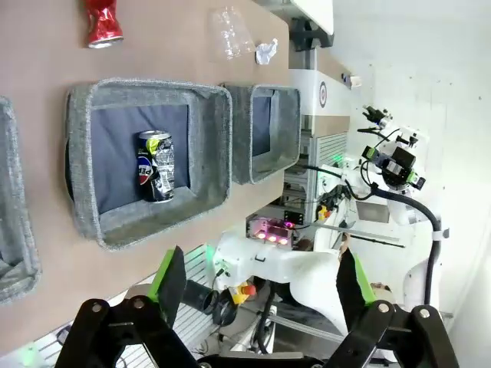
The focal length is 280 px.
> How long is the dark can, measured along its longest visible side?
Approximately 113 millimeters
